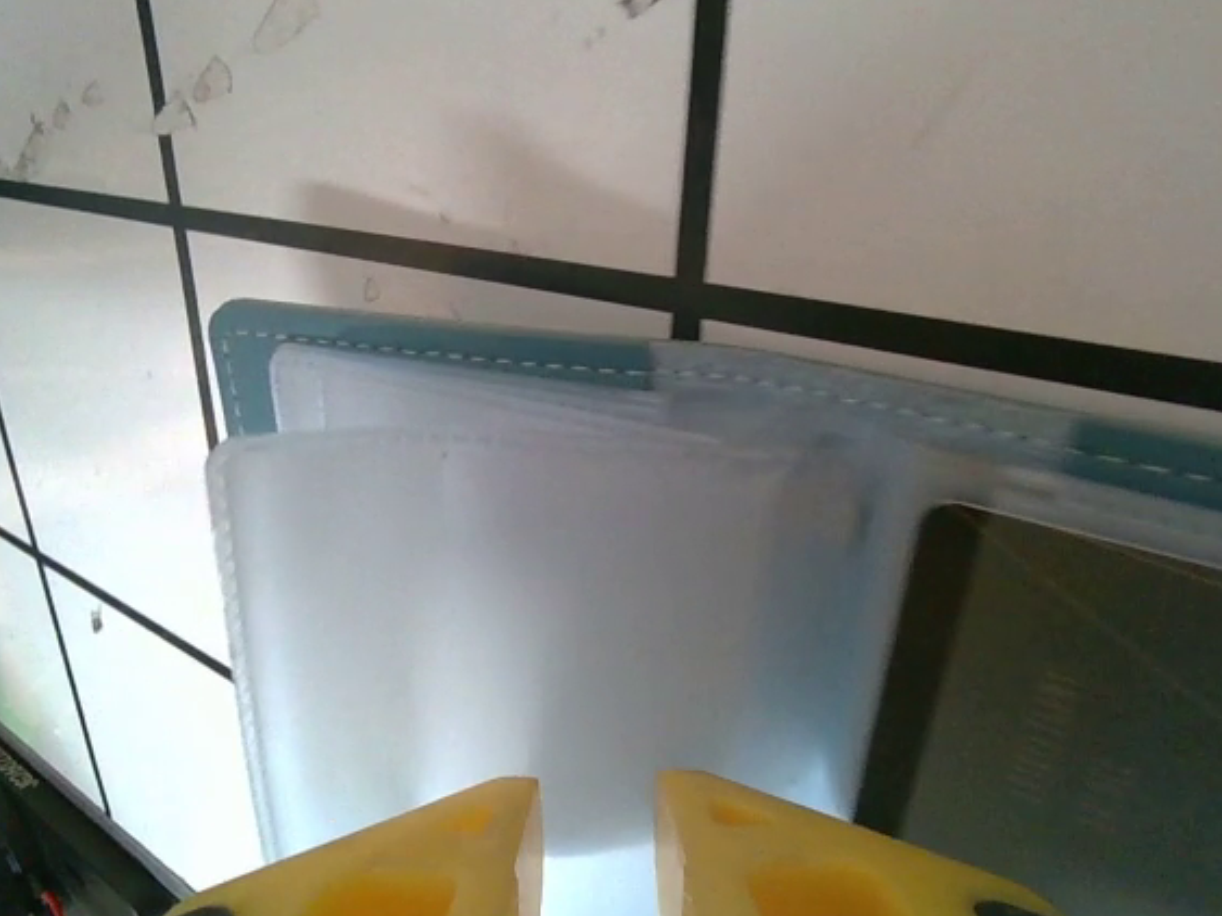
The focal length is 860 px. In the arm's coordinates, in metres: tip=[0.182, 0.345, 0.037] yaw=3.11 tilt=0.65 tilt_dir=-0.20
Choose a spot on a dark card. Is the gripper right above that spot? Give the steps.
Dark card: pixel (1101, 710)
Going straight down, the gripper lands at: (624, 793)
Gap right in the image ≈ 0.042 m
Gap up in the image ≈ 0.019 m
Image right, in the arm's axes = (cos(yaw), sin(yaw)) = (cos(3.11), sin(3.11)) = (-1.000, 0.032)
Image up, in the arm's axes = (-sin(yaw), cos(yaw)) = (-0.032, -1.000)
Move = gap right × image right + gap up × image up = 0.042 × (-1.000, 0.032) + 0.019 × (-0.032, -1.000) = (-0.043, -0.018) m
Target = tip + move = (0.182, 0.345) + (-0.043, -0.018) = (0.139, 0.327) m
Length of the move = √((-0.043)² + (-0.018)²) = 0.047 m
Lined up (within 0.02 m)? 0.047 ≥ 0.02, so no
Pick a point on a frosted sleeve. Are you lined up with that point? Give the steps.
Frosted sleeve: pixel (537, 624)
Going straight down, the gripper lands at: (624, 793)
Gap right in the image ≈ -0.011 m
Gap up in the image ≈ 0.019 m
Image right, in the arm's axes = (cos(yaw), sin(yaw)) = (cos(3.11), sin(3.11)) = (-1.000, 0.032)
Image up, in the arm's axes = (-sin(yaw), cos(yaw)) = (-0.032, -1.000)
Move = gap right × image right + gap up × image up = -0.011 × (-1.000, 0.032) + 0.019 × (-0.032, -1.000) = (0.010, -0.019) m
Target = tip + move = (0.182, 0.345) + (0.010, -0.019) = (0.192, 0.326) m
Length of the move = √(0.010² + (-0.019)²) = 0.021 m
Lined up (within 0.02 m)? 0.021 ≥ 0.02, so no
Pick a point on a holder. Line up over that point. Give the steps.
Holder: pixel (428, 385)
Going straight down, the gripper lands at: (624, 793)
Gap right in the image ≈ -0.022 m
Gap up in the image ≈ 0.044 m
Image right, in the arm's axes = (cos(yaw), sin(yaw)) = (cos(3.11), sin(3.11)) = (-1.000, 0.032)
Image up, in the arm's axes = (-sin(yaw), cos(yaw)) = (-0.032, -1.000)
Move = gap right × image right + gap up × image up = -0.022 × (-1.000, 0.032) + 0.044 × (-0.032, -1.000) = (0.021, -0.045) m
Target = tip + move = (0.182, 0.345) + (0.021, -0.045) = (0.203, 0.300) m
Length of the move = √(0.021² + (-0.045)²) = 0.050 m
Already lined up (within 0.02 m)? 0.050 ≥ 0.02, so no
